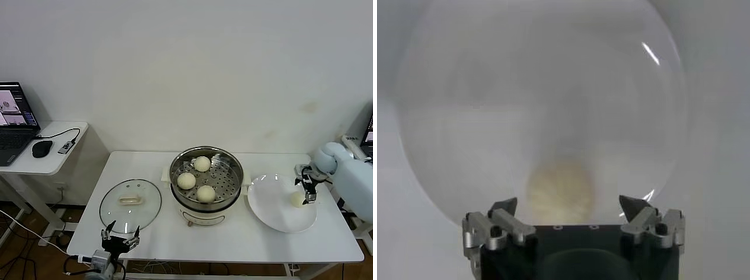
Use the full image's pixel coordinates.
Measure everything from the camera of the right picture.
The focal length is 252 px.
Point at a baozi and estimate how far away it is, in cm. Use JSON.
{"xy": [560, 190], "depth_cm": 30.2}
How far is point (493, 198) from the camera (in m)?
0.291
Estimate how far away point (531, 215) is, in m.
0.302
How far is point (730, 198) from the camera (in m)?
0.354
